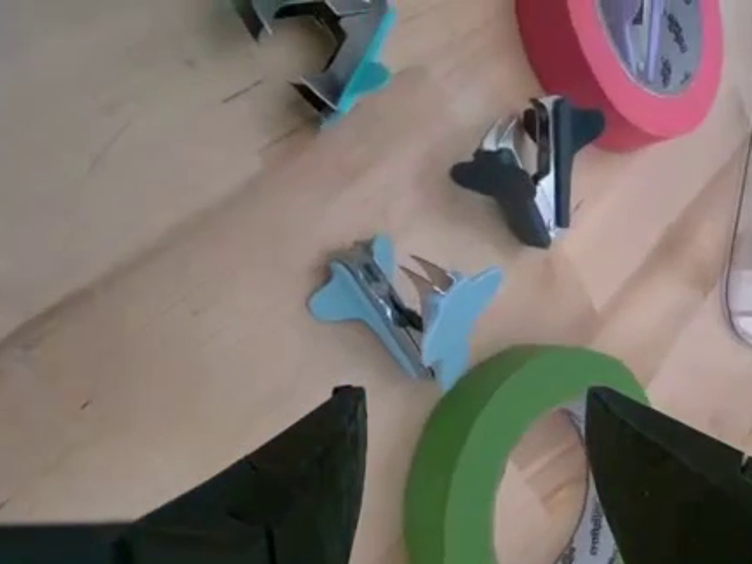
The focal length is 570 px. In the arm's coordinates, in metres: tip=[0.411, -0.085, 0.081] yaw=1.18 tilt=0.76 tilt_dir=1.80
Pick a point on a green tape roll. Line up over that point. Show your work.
Green tape roll: pixel (535, 380)
Spot straight below the gripper: (299, 394)
Error right in the image ≈ 0.078 m
Error up in the image ≈ 0.003 m
Image right, in the arm's axes = (cos(yaw), sin(yaw)) = (cos(1.18), sin(1.18)) = (0.381, 0.925)
Image up, in the arm's axes = (-sin(yaw), cos(yaw)) = (-0.925, 0.381)
Move = error right × image right + error up × image up = 0.078 × (0.381, 0.925) + 0.003 × (-0.925, 0.381) = (0.027, 0.073) m
Target = tip + move = (0.411, -0.085) + (0.027, 0.073) = (0.438, -0.012) m
Distance to move = √(0.027² + 0.073²) = 0.078 m
Lined up before moving (within 0.02 m)? 0.078 ≥ 0.02, so no
